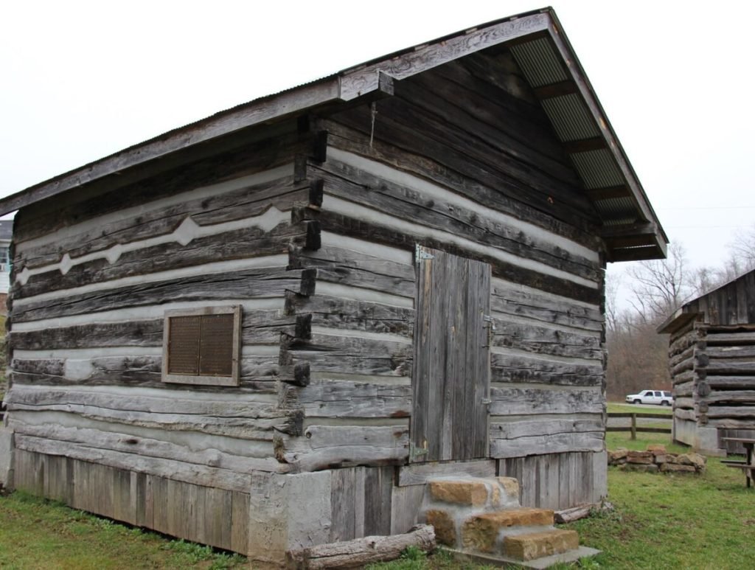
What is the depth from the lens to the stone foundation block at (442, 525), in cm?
725.4
